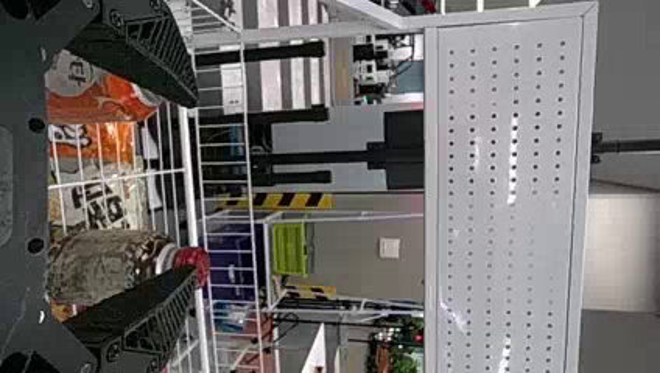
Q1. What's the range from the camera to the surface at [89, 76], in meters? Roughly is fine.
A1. Roughly 0.26 meters.

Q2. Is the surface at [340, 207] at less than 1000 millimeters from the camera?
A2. No

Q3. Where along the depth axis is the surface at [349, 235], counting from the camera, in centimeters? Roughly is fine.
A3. That's 221 centimeters.

